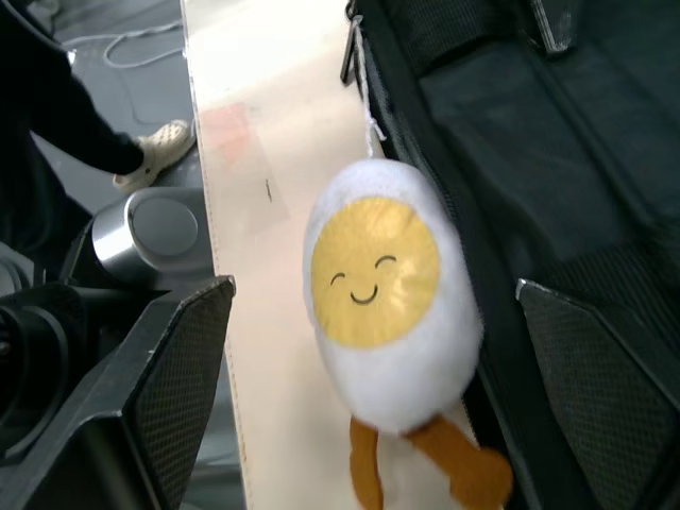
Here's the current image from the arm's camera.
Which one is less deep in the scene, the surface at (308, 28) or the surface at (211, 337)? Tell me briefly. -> The surface at (211, 337) is nearer the lens.
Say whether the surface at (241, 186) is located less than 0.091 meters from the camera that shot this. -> No.
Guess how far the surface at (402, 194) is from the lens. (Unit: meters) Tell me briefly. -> Its depth is about 0.112 meters.
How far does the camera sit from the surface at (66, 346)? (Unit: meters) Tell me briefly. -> The surface at (66, 346) sits about 0.244 meters away.
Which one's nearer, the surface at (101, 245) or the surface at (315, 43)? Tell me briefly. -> the surface at (315, 43)
